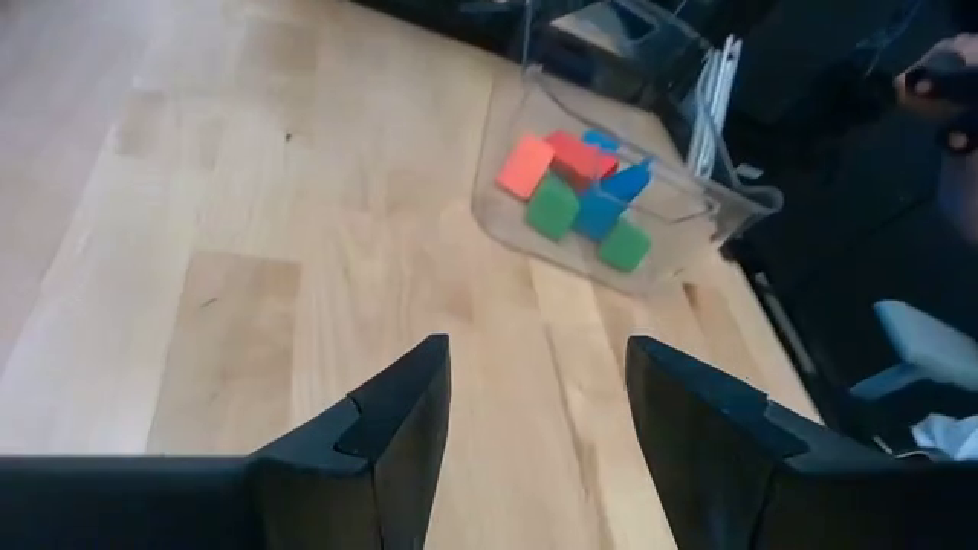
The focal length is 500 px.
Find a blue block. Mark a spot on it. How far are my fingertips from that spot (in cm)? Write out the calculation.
Where the fingertips would meet: at (539, 367), depth ≈ 11.0 cm
Blue block: at (592, 213), depth ≈ 33.6 cm
Forward = object depth - fingertip depth = 33.6 - 11.0 = 22.6 cm
Right of the fingertips ≈ 5.7 cm
Down from the fingertips ≈ -6.5 cm
Total distance = √(forward² + right² + down²) = √(22.6² + 5.7² + (-6.5)²) = 24.2 cm
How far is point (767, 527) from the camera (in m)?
0.060
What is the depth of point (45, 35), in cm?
25.9
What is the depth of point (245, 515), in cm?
3.6
